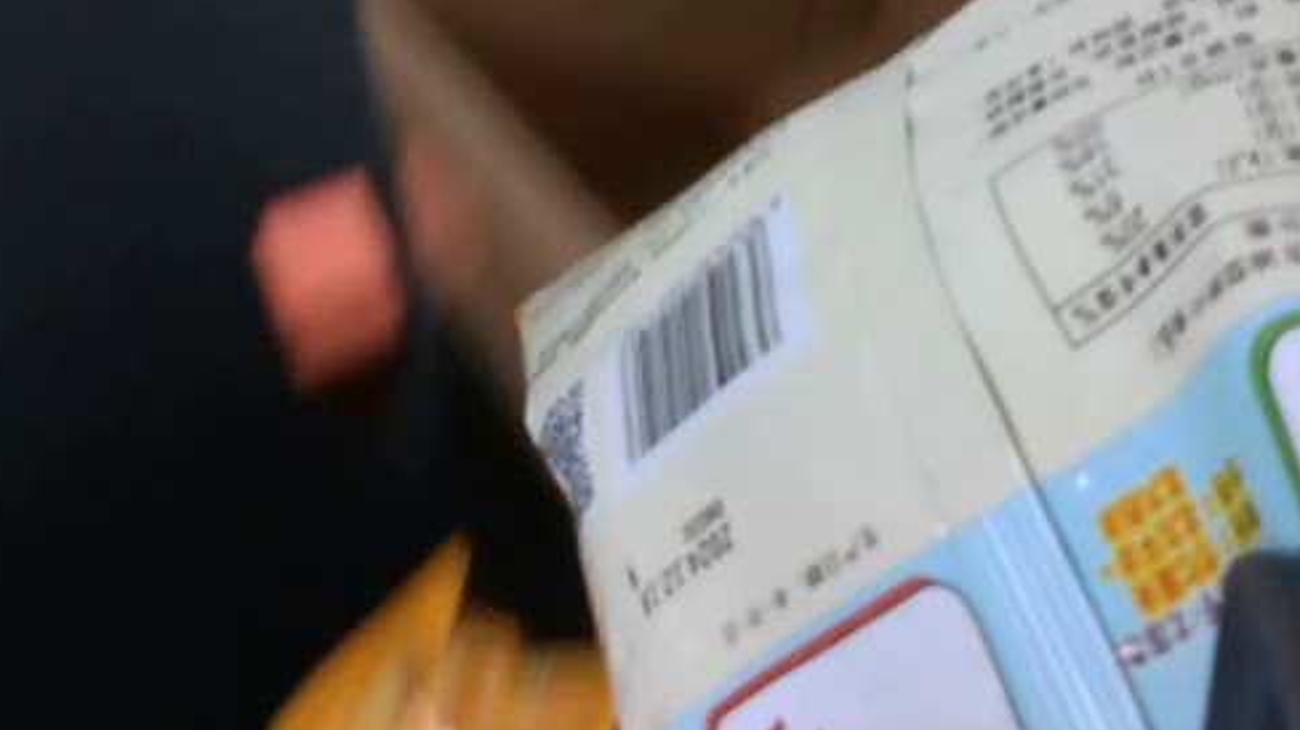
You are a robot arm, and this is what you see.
Query: Would taping a card over the right half of the image leave the orange snack packet near column 443, row 728 mostly uncovered?
A) no
B) yes
Result: B) yes
Query: Which of the orange snack packet near column 443, row 728 or the orange cube near column 323, row 254 would a wiper moving downward from the image's top border reach sooner?
A) the orange cube
B) the orange snack packet
Result: A) the orange cube
